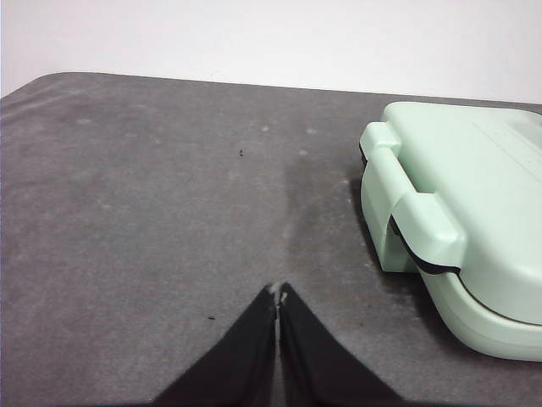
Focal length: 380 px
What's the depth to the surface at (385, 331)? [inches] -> In camera coordinates, the surface at (385, 331) has a depth of 10.1 inches.
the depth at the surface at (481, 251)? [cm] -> The surface at (481, 251) is at a depth of 20.3 centimetres.
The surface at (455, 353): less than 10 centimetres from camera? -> Nope.
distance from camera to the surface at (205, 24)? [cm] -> The range from the camera to the surface at (205, 24) is 62.6 centimetres.
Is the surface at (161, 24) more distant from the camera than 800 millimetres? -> Nope.
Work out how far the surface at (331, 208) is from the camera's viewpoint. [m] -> From the lens, the surface at (331, 208) is about 0.374 metres away.
